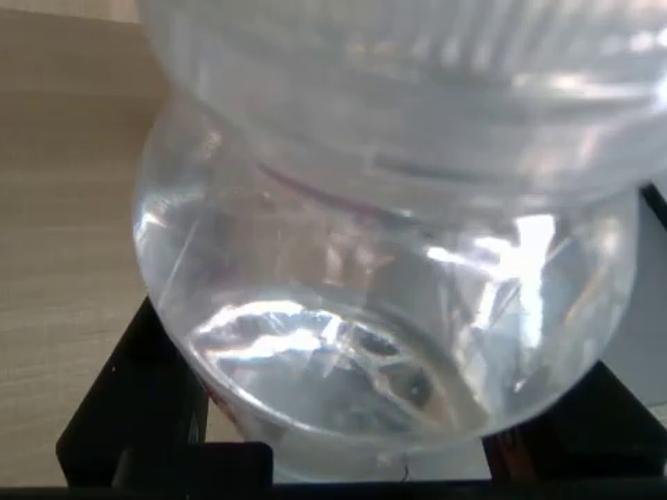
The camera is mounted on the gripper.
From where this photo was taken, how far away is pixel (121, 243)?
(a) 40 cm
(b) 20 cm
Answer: (a)
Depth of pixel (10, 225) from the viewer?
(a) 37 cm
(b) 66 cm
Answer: (a)
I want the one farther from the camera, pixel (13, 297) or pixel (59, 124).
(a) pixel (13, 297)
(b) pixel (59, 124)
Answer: (b)
